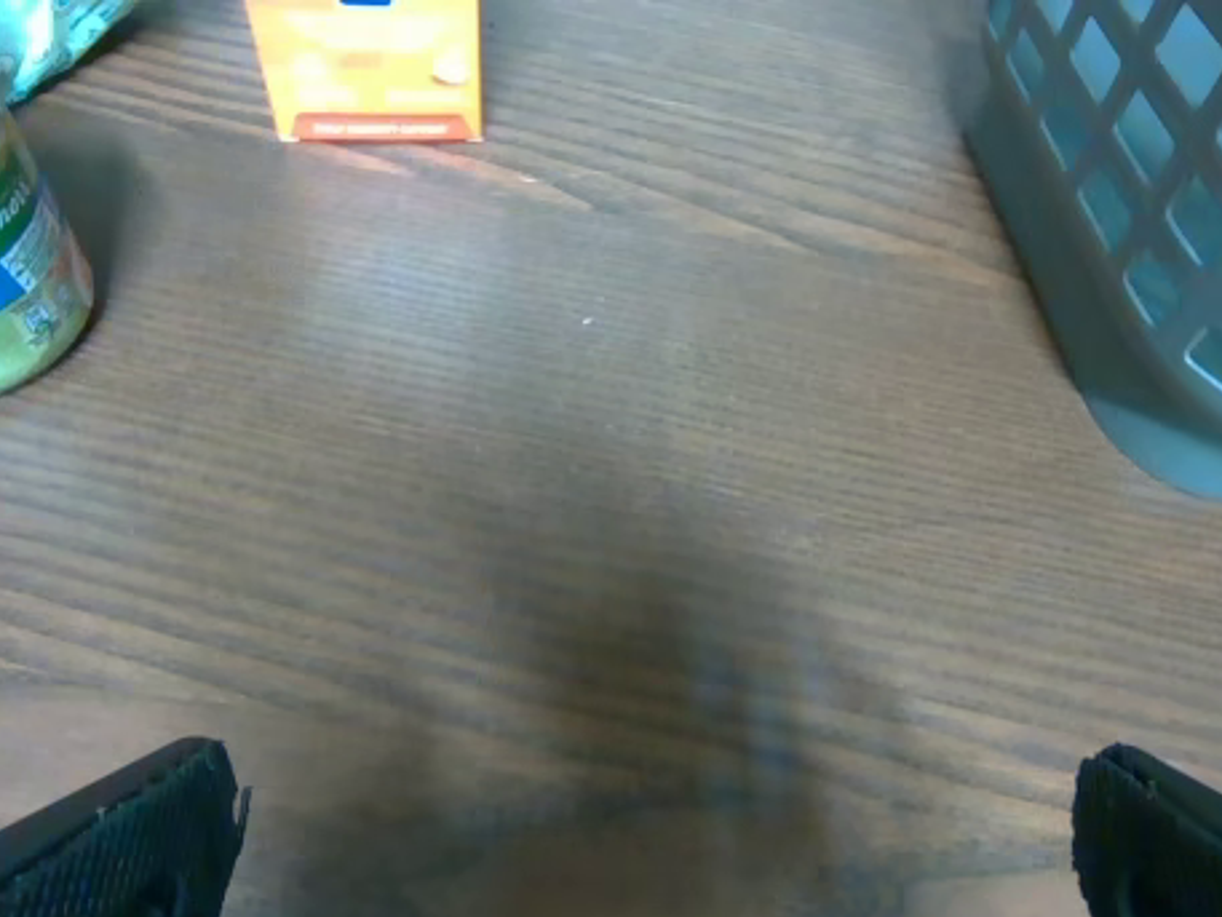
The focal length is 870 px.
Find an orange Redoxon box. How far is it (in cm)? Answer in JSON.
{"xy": [370, 62], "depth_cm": 27.0}
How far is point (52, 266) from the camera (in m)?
0.213
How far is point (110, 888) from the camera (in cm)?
7.5
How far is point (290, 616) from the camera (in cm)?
20.0
